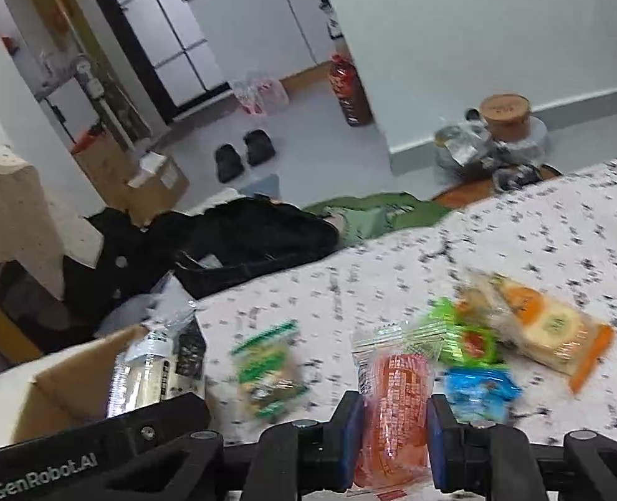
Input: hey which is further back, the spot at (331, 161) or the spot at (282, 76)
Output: spot at (282, 76)
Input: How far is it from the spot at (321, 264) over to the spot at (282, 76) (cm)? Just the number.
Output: 224.6
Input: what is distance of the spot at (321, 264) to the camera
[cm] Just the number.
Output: 41.7
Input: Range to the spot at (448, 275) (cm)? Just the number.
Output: 34.0
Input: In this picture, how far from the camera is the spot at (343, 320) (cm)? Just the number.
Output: 36.7
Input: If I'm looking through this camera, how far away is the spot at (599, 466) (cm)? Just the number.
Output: 6.3
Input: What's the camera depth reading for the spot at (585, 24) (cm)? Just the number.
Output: 102.7
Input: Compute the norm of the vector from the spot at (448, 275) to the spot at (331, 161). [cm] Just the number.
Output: 133.1
